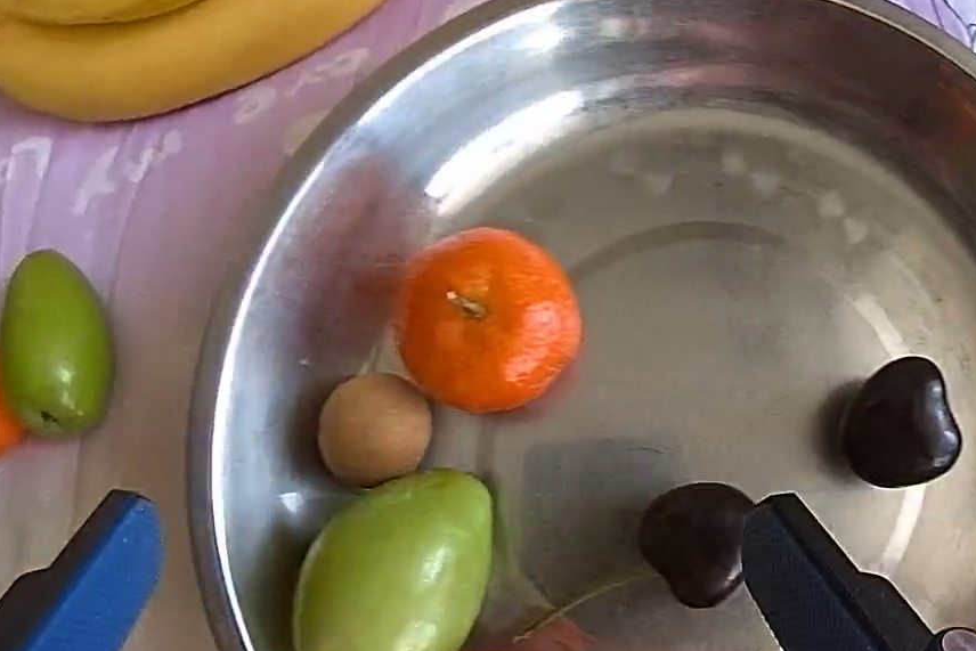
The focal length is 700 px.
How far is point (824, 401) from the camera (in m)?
0.155
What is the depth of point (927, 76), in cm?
14.3
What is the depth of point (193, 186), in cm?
20.6
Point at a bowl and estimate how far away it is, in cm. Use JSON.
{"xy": [778, 189], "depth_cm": 17.0}
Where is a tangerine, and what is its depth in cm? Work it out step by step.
Pixel: (487, 307)
Edges: (453, 236), (519, 408)
Apparent size = √((519 − 453)² + (408 − 236)²) = 184 px
Real size ≈ 4.0 cm
Distance from the camera = focal length × real size ÷ apparent size = 700 × 4.0 ÷ 184 = 15.2 cm
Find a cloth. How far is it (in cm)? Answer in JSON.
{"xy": [157, 214], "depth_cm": 20.7}
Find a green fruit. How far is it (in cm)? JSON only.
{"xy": [391, 585], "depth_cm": 13.1}
